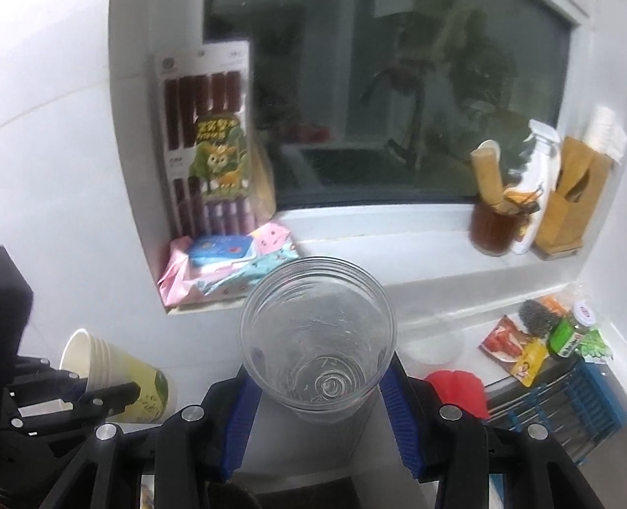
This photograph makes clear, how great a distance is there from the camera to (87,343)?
0.196 meters

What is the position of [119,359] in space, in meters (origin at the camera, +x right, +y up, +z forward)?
(-0.152, -0.078, 0.191)

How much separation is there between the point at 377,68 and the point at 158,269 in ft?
1.386

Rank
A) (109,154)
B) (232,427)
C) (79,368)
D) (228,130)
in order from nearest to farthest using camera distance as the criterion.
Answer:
(232,427) → (79,368) → (109,154) → (228,130)

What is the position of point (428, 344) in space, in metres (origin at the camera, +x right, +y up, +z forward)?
(0.196, -0.150, 0.475)

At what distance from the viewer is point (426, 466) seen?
0.058 meters

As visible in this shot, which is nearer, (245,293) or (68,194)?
(68,194)

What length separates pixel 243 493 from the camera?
2.085 feet

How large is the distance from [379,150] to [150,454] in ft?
1.662

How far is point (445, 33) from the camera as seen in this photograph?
371 mm

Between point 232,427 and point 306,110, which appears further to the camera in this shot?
point 306,110

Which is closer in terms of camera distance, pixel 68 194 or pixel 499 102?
pixel 68 194

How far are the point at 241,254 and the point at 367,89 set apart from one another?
1.022 ft

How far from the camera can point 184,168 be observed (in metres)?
0.363

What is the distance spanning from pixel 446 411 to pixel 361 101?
45.6 centimetres

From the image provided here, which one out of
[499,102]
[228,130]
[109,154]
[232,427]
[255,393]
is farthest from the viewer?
[499,102]

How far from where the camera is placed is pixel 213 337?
39.6cm

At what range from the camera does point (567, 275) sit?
550 mm

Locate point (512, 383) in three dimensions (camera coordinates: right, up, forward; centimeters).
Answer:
(33.6, -21.2, 40.0)

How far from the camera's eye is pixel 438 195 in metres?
0.552

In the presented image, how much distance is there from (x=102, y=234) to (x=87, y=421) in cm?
21.4

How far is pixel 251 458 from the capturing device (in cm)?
71.3

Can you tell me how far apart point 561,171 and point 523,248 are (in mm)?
174
